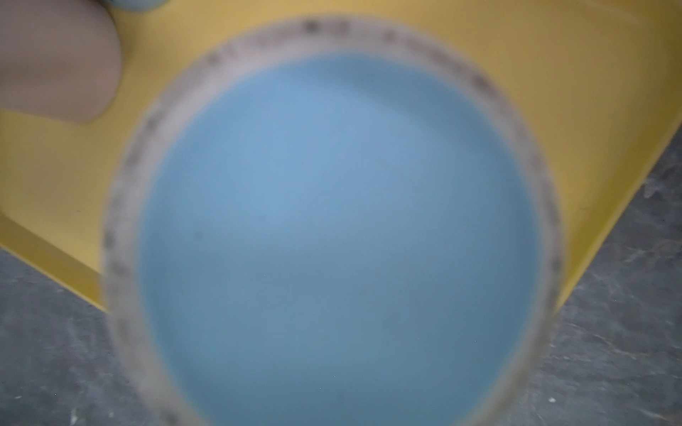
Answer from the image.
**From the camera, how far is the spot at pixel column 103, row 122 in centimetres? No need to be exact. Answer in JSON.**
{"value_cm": 16}

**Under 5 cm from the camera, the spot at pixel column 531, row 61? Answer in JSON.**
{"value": false}

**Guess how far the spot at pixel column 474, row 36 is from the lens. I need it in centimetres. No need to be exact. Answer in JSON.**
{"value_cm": 12}

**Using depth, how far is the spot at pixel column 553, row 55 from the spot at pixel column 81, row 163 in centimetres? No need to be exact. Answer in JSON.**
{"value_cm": 29}

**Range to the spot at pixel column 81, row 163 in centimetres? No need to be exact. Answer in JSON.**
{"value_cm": 17}

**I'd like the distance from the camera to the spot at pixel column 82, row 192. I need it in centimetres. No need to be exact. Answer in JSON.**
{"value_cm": 17}

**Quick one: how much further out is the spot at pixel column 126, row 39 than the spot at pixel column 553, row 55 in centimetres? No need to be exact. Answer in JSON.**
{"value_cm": 4}

